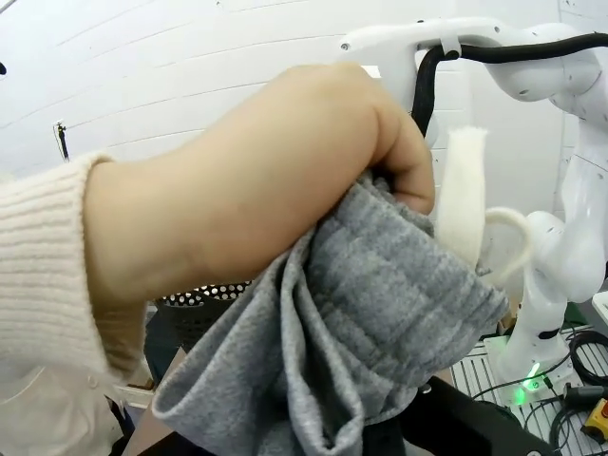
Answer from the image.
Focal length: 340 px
- the spot at pixel (25, 110) rearward offset from the spot at pixel (473, 118): 0.26 meters.
- the spot at pixel (549, 129) rearward offset from the spot at pixel (567, 370): 0.77 meters.
- depth reading for the spot at pixel (223, 75): 1.58 meters.
- the spot at pixel (477, 73) depth value: 1.39 meters.
